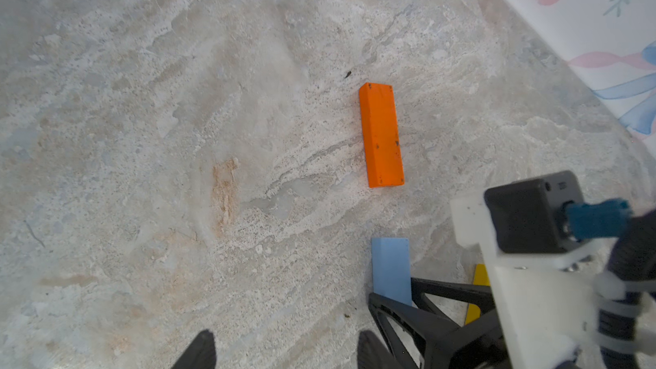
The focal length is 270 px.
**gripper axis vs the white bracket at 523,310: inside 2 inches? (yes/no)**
no

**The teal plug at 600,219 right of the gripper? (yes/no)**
yes

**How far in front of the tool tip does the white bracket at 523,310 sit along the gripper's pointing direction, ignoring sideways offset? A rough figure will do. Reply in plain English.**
The along-axis distance from the fingertips to the white bracket at 523,310 works out to 3 centimeters.

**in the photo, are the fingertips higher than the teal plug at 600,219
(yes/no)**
No.

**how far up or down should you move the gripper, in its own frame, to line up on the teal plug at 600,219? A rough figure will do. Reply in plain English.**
For the arm to point straight at the teal plug at 600,219, its up/down shift in the tool frame is 3 centimeters up.

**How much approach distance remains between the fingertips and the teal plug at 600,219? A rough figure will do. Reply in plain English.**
Along the gripper's pointing direction, the teal plug at 600,219 lies ahead of the fingertips by 3 centimeters.

